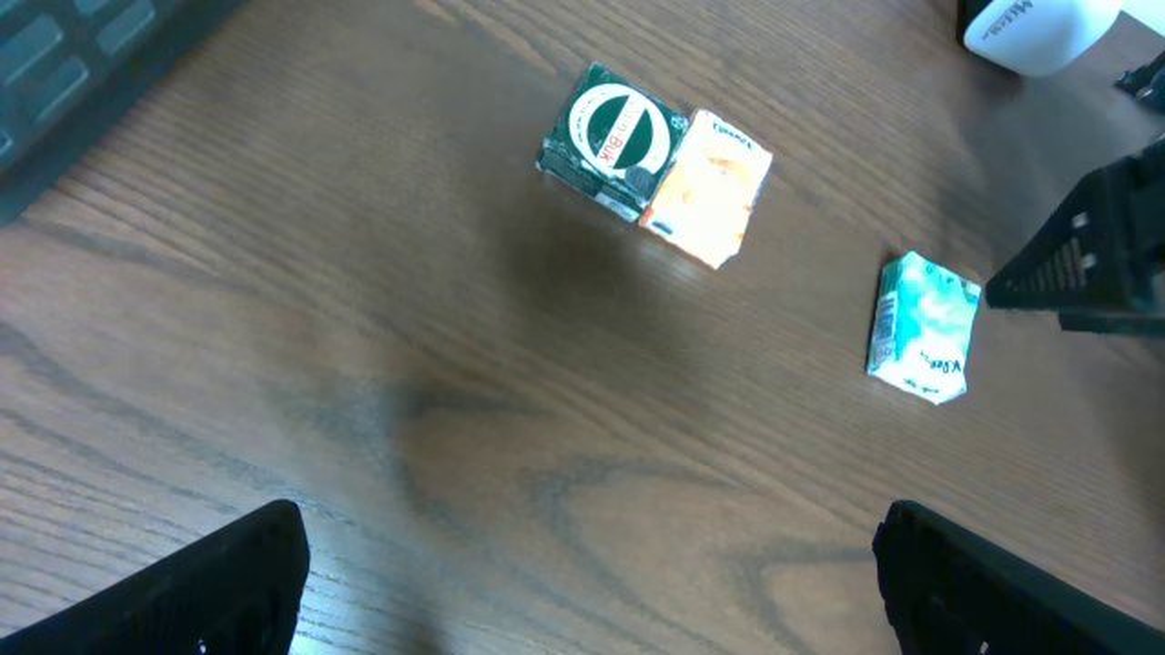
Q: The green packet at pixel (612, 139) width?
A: 0.062 m
